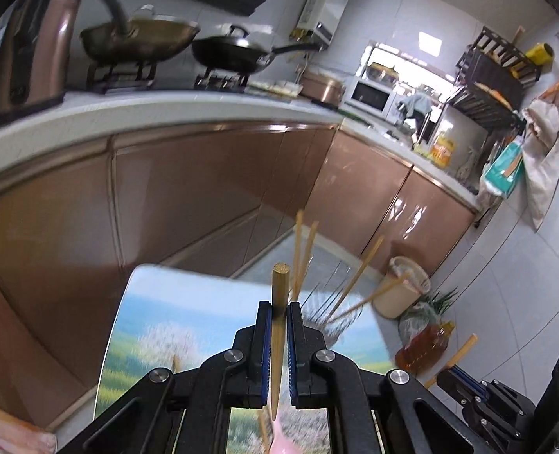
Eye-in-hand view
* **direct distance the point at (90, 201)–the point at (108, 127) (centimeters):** 12
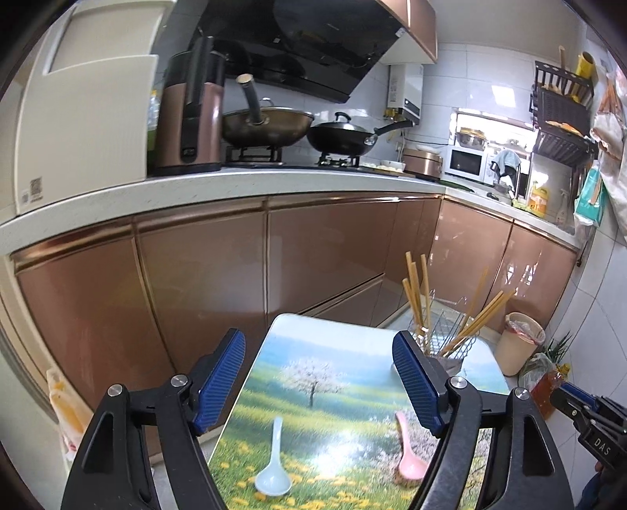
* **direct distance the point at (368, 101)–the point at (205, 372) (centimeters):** 168
